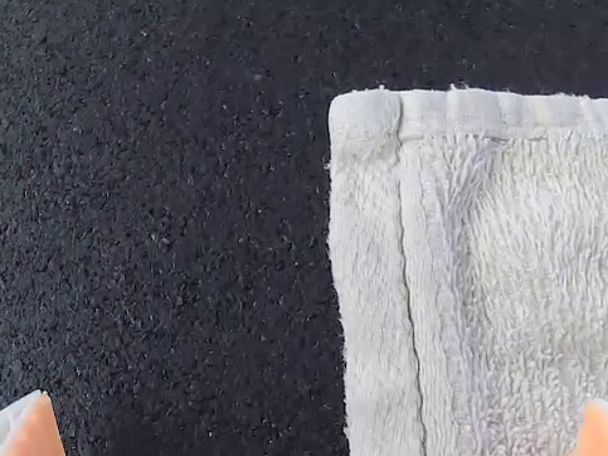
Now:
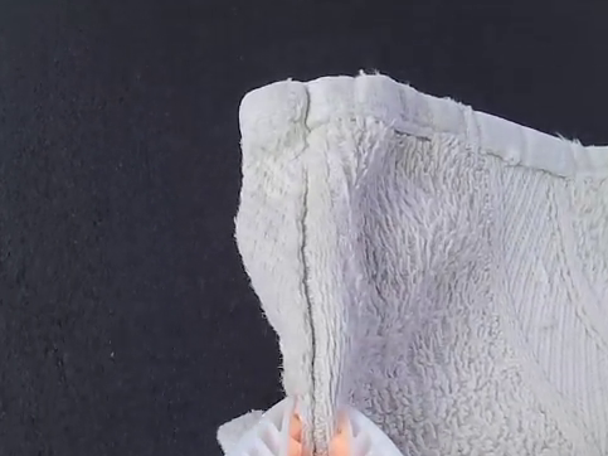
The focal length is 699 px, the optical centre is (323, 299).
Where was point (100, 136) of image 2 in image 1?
out of view
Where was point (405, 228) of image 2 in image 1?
moved
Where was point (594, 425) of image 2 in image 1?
out of view
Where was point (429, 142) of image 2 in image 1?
moved
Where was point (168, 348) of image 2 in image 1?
out of view
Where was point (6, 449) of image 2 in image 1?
out of view
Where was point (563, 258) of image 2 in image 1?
out of view
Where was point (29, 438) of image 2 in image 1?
out of view
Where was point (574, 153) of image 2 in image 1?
out of view
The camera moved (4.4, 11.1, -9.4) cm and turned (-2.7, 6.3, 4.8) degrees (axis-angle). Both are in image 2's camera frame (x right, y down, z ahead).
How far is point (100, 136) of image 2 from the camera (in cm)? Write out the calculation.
In image 1: out of view, so can't triangulate
Depth ≈ 20.2 cm
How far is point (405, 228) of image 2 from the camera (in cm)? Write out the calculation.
In image 1: it moved, so can't triangulate
Depth ≈ 15.1 cm
